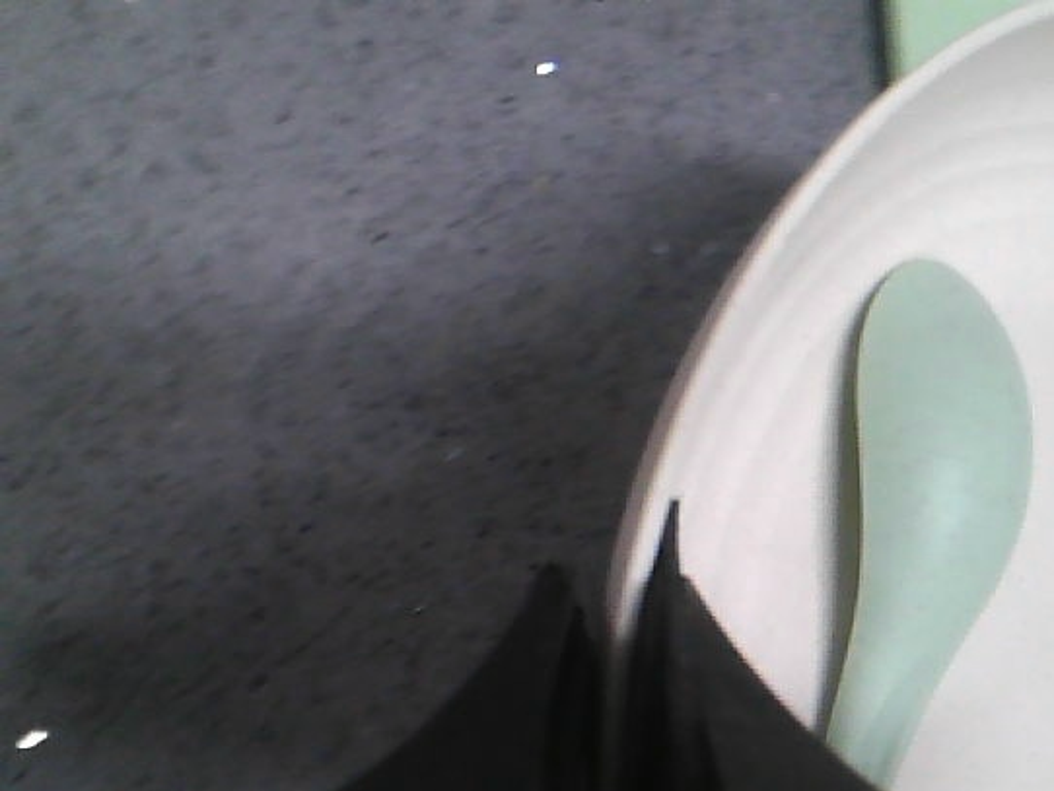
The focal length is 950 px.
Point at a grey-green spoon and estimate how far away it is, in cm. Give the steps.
Location: (944, 418)
Opposite edges: (921, 717), (955, 273)
Span in pixels = √((955 − 921)² + (717 − 273)²) = 445 px
Actual span ≈ 8.3 cm
Distance from the camera = focal length × actual span / span in pixels = 950 × 8.3 / 445 = 17.7 cm
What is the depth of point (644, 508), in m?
0.117
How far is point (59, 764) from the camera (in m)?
0.178
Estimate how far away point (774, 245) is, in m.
0.127
